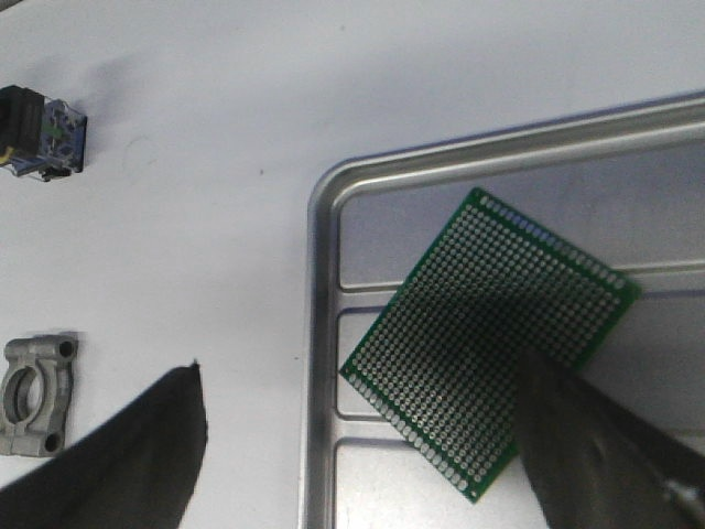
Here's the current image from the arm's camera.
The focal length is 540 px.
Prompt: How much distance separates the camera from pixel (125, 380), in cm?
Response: 24.1 centimeters.

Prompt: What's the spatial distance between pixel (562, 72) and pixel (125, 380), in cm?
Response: 21.5 centimeters.

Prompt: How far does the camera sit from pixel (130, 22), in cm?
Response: 29.5 centimeters.

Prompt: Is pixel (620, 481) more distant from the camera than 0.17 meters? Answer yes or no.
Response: No.

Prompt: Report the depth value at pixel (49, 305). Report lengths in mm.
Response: 274 millimeters.

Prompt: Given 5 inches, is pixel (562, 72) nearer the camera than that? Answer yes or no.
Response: No.

